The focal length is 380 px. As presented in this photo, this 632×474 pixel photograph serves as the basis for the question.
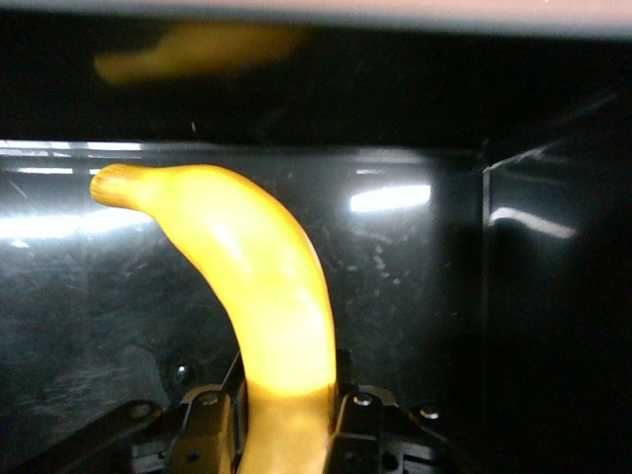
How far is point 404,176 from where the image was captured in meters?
0.186

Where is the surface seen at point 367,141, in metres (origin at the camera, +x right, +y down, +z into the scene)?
(0.023, -0.047, 0.180)

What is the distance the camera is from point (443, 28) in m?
0.093

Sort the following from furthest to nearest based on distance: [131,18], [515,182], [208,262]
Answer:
[515,182] > [208,262] > [131,18]

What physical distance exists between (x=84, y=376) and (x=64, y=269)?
0.165 feet

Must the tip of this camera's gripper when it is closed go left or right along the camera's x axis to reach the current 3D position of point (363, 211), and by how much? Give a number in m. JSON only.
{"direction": "right", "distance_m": 0.032}

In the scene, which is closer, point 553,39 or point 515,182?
point 553,39

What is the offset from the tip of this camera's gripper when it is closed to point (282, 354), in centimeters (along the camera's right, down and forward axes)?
(-0.1, -2.7, -4.6)

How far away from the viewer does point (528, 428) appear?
0.166m

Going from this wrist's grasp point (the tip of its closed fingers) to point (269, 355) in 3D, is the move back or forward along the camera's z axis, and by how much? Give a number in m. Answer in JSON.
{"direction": "back", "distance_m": 0.045}

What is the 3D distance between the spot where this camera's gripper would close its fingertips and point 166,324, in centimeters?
6.6

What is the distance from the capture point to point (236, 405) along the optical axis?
12.2cm

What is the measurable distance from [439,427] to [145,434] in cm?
8.1

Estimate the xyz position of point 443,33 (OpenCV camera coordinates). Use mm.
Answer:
(31, -52, 95)

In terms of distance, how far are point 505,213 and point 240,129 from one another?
0.415ft

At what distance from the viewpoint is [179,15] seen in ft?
0.285

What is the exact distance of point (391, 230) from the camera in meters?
0.186

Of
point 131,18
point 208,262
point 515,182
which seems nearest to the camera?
point 131,18

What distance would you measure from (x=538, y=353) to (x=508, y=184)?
76 millimetres

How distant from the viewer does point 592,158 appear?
0.444ft

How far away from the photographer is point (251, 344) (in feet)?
0.396

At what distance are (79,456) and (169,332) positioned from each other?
0.283 ft

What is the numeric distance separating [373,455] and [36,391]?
0.544 feet

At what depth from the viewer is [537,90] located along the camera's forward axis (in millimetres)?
127

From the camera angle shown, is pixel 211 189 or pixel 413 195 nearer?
pixel 211 189

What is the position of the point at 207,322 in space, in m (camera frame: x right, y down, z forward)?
(-0.052, 0.038, 0.178)
